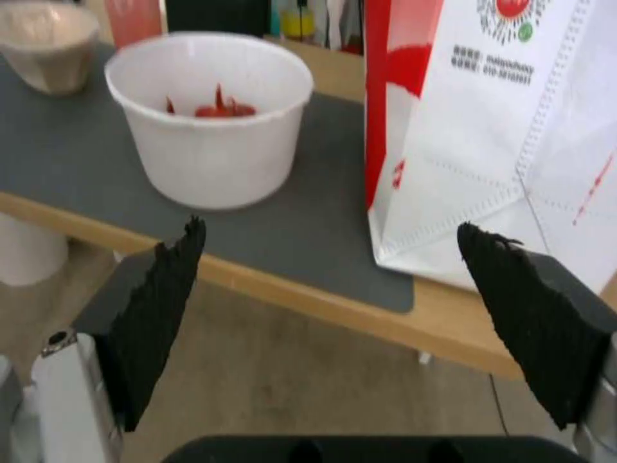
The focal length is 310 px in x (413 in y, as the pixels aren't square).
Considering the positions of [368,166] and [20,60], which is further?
[20,60]

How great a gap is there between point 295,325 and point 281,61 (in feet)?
2.811

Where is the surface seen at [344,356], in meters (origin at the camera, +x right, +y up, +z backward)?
(0.130, -0.339, -1.120)

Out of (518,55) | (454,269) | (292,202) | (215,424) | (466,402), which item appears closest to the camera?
(518,55)

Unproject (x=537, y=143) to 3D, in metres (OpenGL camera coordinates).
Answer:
(0.180, 0.052, -0.243)

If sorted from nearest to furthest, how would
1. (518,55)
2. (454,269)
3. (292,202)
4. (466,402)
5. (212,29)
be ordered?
(518,55), (454,269), (292,202), (212,29), (466,402)

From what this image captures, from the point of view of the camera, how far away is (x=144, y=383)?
8.1cm

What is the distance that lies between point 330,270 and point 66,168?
1.095ft

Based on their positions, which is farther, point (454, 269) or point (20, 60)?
point (20, 60)

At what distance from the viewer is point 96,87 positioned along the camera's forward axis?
50.2 cm

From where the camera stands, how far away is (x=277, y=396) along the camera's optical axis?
99.3 cm

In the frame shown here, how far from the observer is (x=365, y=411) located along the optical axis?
1.000 meters

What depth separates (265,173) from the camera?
35.0 centimetres

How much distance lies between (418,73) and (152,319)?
0.792ft

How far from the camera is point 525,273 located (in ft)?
0.298

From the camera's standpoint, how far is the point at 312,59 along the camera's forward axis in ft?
2.428

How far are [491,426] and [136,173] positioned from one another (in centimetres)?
118.2

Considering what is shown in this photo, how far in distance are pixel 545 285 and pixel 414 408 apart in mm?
1079

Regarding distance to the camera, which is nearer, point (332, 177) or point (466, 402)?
point (332, 177)

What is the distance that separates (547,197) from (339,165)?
260 millimetres

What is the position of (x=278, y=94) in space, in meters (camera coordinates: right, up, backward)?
(-0.044, 0.148, -0.449)

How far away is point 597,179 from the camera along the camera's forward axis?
24.3 cm

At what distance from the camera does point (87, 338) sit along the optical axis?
0.066 m
